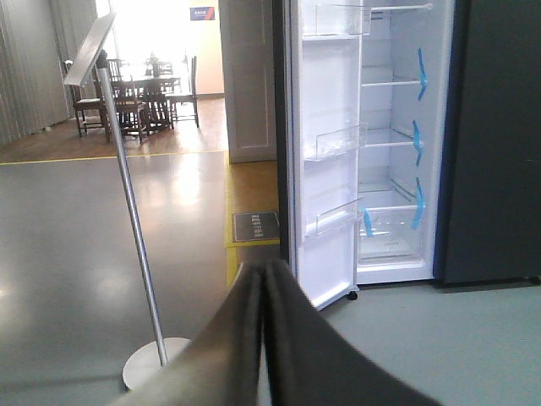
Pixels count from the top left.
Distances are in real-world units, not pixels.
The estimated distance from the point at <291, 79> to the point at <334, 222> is 55 cm.
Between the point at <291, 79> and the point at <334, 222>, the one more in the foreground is the point at <291, 79>.
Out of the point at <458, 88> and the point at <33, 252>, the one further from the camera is the point at <33, 252>.
